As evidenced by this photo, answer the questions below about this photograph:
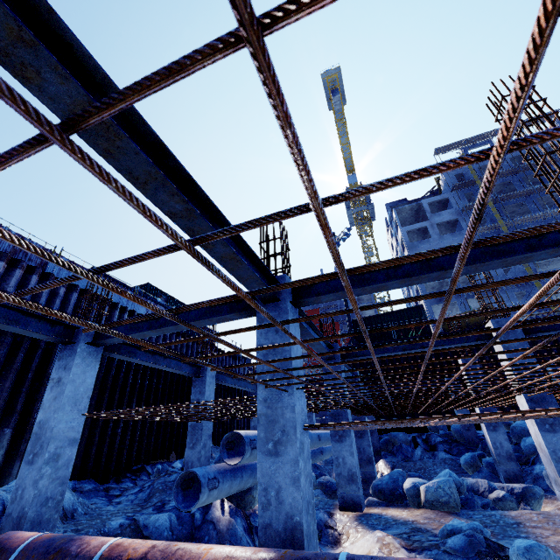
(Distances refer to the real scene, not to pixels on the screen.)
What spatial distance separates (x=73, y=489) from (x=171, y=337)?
767cm

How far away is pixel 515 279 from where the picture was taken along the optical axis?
1389mm

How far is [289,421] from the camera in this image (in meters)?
4.00

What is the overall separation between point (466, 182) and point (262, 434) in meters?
47.5

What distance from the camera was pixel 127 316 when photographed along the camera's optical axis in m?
13.5

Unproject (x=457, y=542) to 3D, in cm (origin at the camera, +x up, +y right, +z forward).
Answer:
(-416, 281, 444)

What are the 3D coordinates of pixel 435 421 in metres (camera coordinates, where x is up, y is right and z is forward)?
(-2.00, 2.20, 3.96)

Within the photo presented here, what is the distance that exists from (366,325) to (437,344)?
15109 mm

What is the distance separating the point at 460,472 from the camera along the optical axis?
12039 millimetres

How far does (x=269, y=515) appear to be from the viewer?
3.58m

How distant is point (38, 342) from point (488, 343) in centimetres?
1262

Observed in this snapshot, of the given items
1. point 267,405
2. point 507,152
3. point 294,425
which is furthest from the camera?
point 267,405

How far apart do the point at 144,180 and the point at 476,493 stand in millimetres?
11639

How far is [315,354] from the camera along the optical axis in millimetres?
2330

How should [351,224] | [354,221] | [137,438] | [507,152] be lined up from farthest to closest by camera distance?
[351,224] > [354,221] > [137,438] > [507,152]

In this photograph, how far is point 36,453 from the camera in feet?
17.7

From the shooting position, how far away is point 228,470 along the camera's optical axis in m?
6.62

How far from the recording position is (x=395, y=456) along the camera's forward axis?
15555mm

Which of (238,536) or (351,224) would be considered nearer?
(238,536)

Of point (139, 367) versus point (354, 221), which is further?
point (354, 221)

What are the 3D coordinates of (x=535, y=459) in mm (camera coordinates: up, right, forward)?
(-7480, 10611, 11648)

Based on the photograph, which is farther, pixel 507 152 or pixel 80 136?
pixel 80 136

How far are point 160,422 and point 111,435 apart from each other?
2.68 meters
